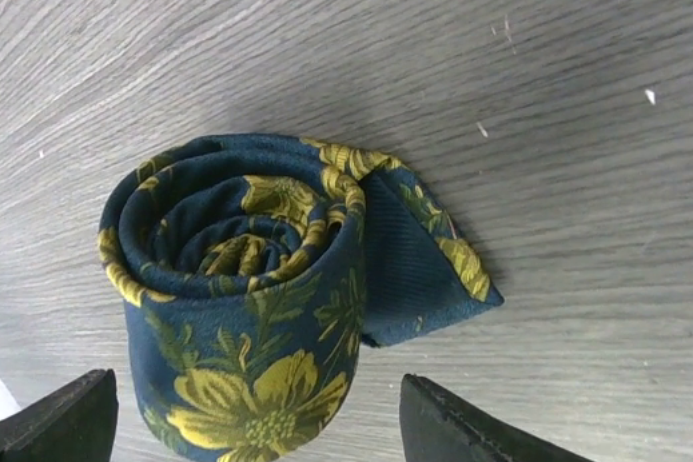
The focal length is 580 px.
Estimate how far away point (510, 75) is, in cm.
12.9
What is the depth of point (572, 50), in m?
0.119
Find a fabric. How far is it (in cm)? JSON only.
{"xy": [334, 246], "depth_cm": 13.2}
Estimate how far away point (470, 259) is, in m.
0.156
